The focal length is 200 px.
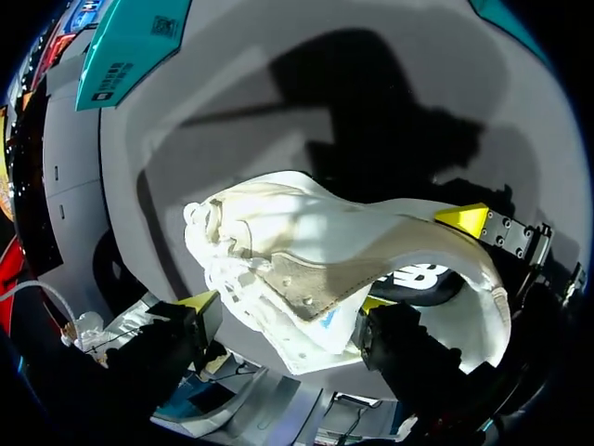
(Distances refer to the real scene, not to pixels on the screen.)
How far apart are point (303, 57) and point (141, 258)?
0.61 m

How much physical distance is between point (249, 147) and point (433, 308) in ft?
0.72

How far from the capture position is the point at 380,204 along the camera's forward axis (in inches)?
5.70

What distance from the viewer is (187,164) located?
23.4 centimetres

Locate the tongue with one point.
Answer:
(323,340)

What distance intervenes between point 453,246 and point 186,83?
1.072 feet

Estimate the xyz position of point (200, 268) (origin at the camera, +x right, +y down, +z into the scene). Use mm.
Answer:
(-152, 76, 299)

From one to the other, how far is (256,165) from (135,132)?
1.081ft

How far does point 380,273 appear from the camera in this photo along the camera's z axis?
72 mm

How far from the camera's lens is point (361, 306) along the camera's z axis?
0.253 feet

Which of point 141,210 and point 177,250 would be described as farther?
point 141,210

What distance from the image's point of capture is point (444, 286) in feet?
0.35

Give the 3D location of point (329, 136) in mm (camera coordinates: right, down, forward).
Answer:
(32, -72, 151)

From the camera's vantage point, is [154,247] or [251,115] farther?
[154,247]

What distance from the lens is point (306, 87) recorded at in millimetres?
142

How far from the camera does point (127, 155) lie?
324 mm

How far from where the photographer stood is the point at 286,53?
13.4cm

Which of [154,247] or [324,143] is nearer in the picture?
[324,143]
